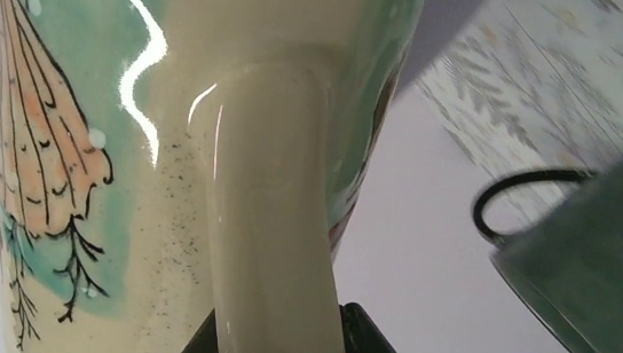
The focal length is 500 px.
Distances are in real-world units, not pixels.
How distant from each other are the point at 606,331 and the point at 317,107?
206 millimetres

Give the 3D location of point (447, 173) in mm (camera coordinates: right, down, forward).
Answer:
(154, -4, 579)

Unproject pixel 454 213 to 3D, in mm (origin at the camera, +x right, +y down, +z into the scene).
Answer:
(163, 42, 588)

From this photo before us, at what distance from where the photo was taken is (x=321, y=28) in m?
0.068

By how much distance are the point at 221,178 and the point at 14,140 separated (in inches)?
1.70

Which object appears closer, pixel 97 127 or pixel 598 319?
pixel 97 127

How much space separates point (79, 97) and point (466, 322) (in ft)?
2.012

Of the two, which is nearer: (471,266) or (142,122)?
(142,122)

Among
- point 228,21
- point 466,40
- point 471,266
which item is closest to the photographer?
point 228,21

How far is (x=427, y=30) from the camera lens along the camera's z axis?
0.220 metres

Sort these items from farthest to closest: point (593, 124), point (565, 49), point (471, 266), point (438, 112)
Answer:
point (471, 266) → point (438, 112) → point (593, 124) → point (565, 49)

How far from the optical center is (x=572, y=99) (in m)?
0.273

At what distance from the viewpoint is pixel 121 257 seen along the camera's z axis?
85mm

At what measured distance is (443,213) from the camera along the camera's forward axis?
1.924 ft

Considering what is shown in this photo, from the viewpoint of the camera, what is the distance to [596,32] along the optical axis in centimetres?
21.3

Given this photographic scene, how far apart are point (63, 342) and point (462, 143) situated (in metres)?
0.508

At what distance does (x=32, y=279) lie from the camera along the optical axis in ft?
0.315

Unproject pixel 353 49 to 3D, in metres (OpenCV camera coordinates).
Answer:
(0.006, -0.019, 0.073)

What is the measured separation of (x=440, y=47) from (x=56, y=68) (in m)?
0.196

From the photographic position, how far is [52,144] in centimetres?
7.8

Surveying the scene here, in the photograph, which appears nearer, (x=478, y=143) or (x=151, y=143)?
(x=151, y=143)

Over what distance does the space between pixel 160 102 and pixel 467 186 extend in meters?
0.553

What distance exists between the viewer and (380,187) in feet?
1.875
